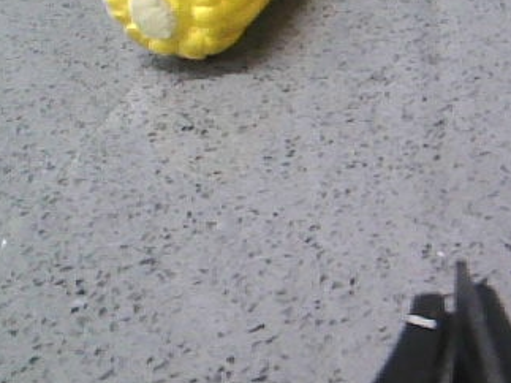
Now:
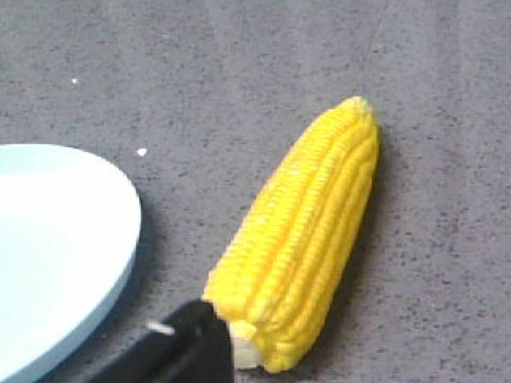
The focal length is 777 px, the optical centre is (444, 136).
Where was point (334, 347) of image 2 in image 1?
[270, 48]
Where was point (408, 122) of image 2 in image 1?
out of view
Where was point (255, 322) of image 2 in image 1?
out of view
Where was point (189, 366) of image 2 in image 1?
on the gripper
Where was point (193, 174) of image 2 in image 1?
out of view
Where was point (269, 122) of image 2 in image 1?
out of view
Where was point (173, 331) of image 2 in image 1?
on the gripper
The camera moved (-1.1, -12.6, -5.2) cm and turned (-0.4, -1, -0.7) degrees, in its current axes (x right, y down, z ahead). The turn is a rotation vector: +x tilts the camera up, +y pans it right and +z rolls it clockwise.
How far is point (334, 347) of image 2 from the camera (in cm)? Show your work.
Same point in image 1: (270, 48)
Lens distortion: small
Without the rotation = (270, 48) rotated by (0.4, 1, 0.7) degrees = (285, 41)
Disparity in y = 41 - 347 = -306 px
Pixels from centre = 41 - 136 = -95 px
Depth = (focal length · move down - pixels from centre · move ahead) / disparity = (777 · (-12.6) - (-95) · (-5.2)) / (-306) = (-9790.2 - 494) / (-306) = -10284.2 / (-306) = 33.6 cm
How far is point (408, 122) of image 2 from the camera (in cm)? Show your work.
Same point in image 1: out of view, so can't triangulate
Depth by eye ≈ 47.8 cm
